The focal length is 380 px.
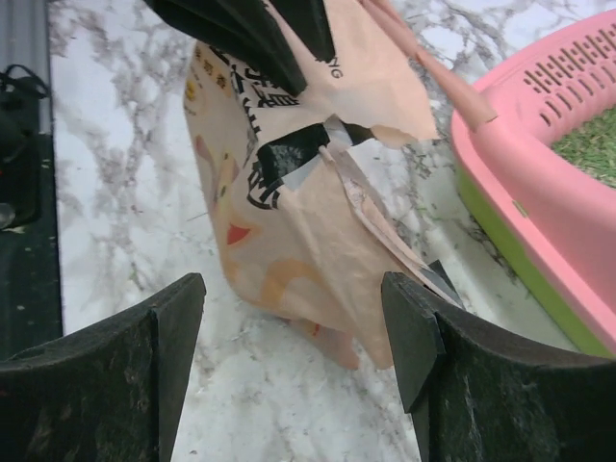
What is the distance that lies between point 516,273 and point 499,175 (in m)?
0.098

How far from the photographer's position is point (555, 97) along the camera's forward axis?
282 millimetres

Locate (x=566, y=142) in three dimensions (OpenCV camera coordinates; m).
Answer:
(0.239, -0.084, 0.349)

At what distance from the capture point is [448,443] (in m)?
0.087

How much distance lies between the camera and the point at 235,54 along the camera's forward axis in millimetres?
183

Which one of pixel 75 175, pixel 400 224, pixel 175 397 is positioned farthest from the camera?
pixel 75 175

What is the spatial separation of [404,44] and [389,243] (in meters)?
0.139

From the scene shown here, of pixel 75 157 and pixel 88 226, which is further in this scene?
pixel 75 157

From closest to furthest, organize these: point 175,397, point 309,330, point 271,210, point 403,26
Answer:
1. point 175,397
2. point 271,210
3. point 403,26
4. point 309,330

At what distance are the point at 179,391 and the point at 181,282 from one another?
1.36 inches

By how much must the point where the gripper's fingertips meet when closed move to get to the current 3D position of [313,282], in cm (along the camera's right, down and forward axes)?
(0.8, 0.5, 3.0)

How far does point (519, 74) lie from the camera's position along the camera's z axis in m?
0.288

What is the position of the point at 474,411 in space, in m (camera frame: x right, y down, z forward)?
(0.032, 0.035, 0.073)

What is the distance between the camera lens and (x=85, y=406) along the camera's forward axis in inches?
2.57

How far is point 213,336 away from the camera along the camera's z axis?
31.2cm

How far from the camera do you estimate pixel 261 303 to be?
0.224 m

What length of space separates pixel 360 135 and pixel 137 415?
0.149 metres

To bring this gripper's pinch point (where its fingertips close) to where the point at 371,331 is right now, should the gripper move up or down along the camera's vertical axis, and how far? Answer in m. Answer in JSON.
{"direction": "down", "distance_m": 0.022}

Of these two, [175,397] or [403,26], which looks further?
[403,26]

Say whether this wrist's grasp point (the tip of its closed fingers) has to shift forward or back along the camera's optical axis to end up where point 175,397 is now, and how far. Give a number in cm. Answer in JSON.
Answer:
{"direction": "back", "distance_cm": 3.4}

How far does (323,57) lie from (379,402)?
24.0 cm

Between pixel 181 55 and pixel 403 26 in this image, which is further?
pixel 181 55

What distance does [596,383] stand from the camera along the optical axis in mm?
46

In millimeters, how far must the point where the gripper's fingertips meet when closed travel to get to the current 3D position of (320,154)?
54

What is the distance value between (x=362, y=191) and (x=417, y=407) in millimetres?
83

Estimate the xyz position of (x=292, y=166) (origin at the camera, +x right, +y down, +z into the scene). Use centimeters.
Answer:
(-0.8, -2.8, 16.1)

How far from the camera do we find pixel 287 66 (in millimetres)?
175
